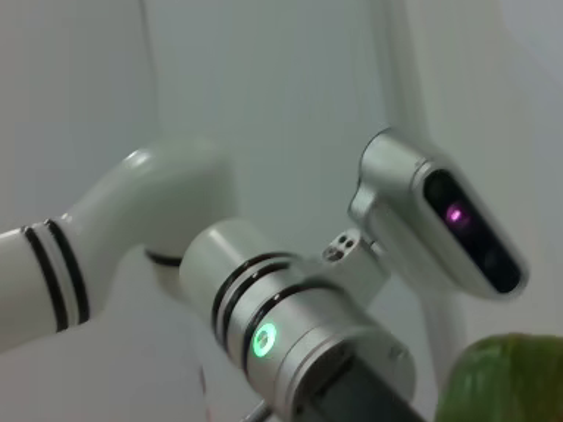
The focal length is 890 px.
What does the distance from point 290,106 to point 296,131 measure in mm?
43

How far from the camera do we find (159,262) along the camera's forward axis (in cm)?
51.9

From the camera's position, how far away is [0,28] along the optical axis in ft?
4.814

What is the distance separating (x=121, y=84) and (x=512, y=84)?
27.43 inches

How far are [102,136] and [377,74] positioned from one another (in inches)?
17.97

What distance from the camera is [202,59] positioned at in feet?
4.782

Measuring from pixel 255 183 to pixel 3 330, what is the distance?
0.967 meters

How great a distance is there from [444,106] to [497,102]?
0.662 ft

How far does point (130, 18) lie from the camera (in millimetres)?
1471

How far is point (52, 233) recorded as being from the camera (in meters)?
0.485

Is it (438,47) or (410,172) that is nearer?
(410,172)

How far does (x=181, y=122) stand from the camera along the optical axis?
57.02 inches

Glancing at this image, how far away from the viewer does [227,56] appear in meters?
1.455

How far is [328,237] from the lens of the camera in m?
1.401

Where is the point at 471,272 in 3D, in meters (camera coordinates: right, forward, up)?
(0.089, 0.415, -0.029)

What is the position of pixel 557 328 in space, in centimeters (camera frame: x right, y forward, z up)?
(30.3, 97.4, -12.9)

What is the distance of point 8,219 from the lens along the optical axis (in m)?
1.437

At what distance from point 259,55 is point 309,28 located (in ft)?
0.303

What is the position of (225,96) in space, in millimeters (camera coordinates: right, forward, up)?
(-91, 1447, 187)

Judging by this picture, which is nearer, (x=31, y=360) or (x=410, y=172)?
(x=410, y=172)
